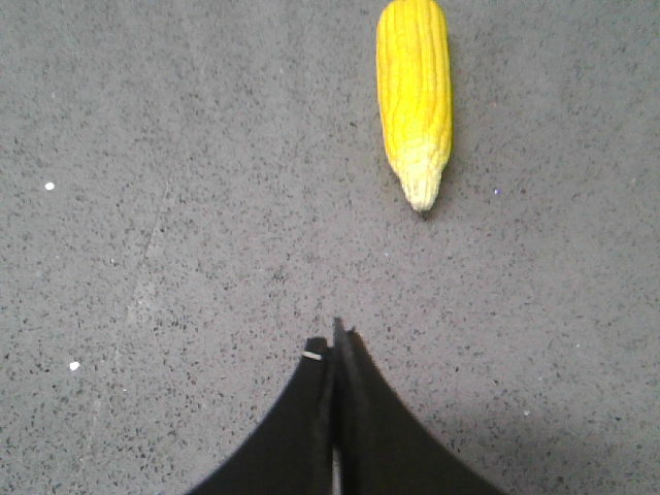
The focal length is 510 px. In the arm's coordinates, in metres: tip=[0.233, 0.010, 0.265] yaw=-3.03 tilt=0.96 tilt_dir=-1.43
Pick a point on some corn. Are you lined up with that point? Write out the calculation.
Corn: pixel (415, 93)
Going straight down, the gripper lands at: (355, 484)
Offset right in the image: about 0.048 m
Offset up in the image: about 0.218 m
Image right, in the arm's axes = (cos(yaw), sin(yaw)) = (cos(-3.03), sin(-3.03)) = (-0.994, -0.111)
Image up, in the arm's axes = (-sin(yaw), cos(yaw)) = (0.111, -0.994)
Move = offset right * image right + offset up * image up = 0.048 * (-0.994, -0.111) + 0.218 * (0.111, -0.994) = (-0.024, -0.222) m
New position = tip + move = (0.233, 0.010) + (-0.024, -0.222) = (0.209, -0.212) m
Distance to move = sqrt((-0.024)^2 + (-0.222)^2) = 0.223 m
Lined up (within 0.02 m)? 0.223 >= 0.02, so no
